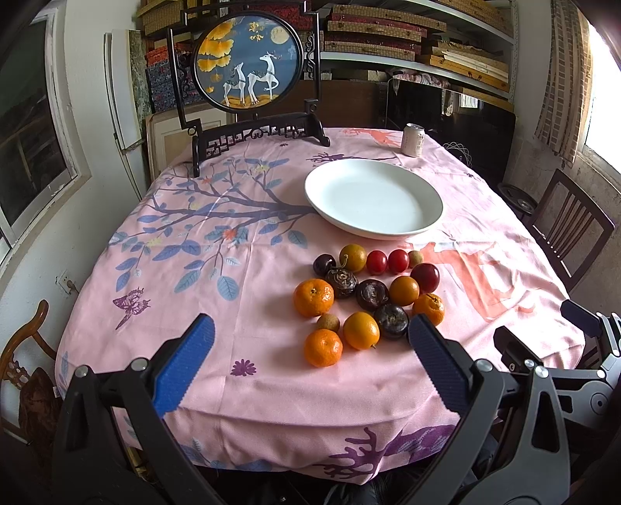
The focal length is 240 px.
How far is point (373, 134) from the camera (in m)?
0.745
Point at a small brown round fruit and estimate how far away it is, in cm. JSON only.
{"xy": [328, 321], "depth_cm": 23.9}
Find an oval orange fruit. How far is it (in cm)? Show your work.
Location: (361, 330)
Edge pixels: (345, 340), (376, 322)
Span in the image = sqrt((376 - 345)**2 + (340 - 322)**2) = 36 px
Physical span ~ 3.6 cm
Distance = focal length * physical span / span in the image = 240 * 3.6 / 36 = 24.0 cm
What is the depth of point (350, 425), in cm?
15.7
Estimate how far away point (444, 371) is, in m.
0.071
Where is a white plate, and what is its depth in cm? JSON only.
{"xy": [369, 199], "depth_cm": 43.1}
